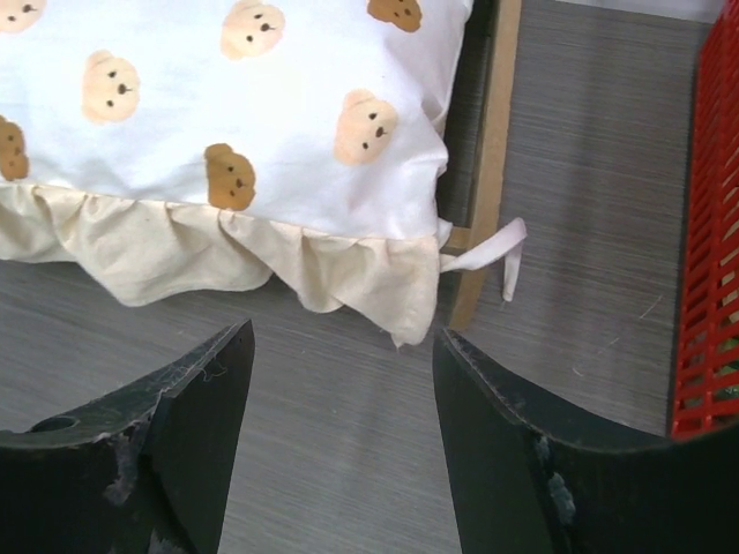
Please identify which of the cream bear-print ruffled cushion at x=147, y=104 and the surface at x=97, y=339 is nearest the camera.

The cream bear-print ruffled cushion at x=147, y=104 is in front.

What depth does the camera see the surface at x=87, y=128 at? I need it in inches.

Estimated at 10.6 in.

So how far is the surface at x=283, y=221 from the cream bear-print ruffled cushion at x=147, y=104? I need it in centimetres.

~9.6 cm

